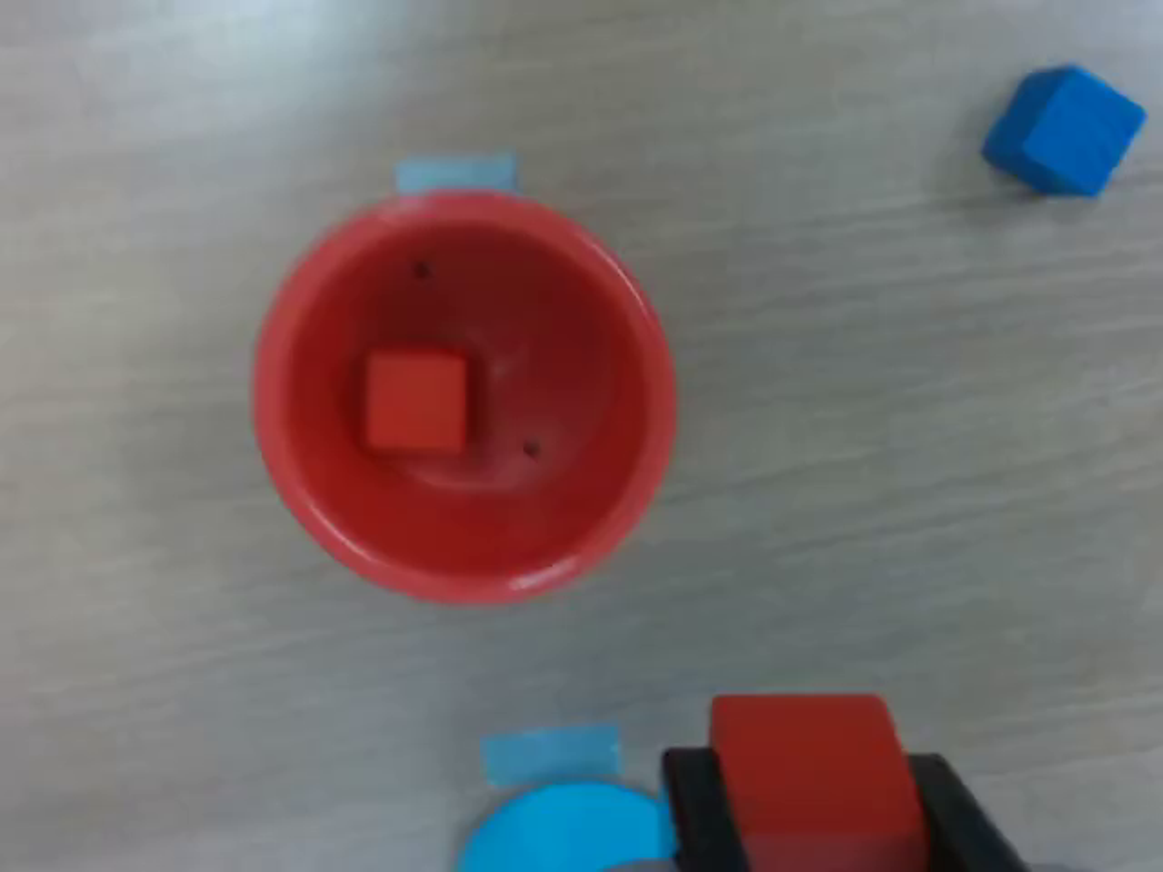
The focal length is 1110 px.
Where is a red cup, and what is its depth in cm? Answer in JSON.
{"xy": [491, 277], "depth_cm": 31.1}
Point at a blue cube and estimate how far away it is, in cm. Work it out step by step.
Location: (1063, 135)
Endpoints: (1012, 100), (1116, 165)
Size in the image = √((1116 - 1012)² + (165 - 100)²) = 123 px
True size ≈ 3.3 cm
Distance = focal length × true size / size in the image = 1110 × 3.3 / 123 = 29.8 cm
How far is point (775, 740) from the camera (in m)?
0.15
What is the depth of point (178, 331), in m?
0.32
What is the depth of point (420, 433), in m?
0.29
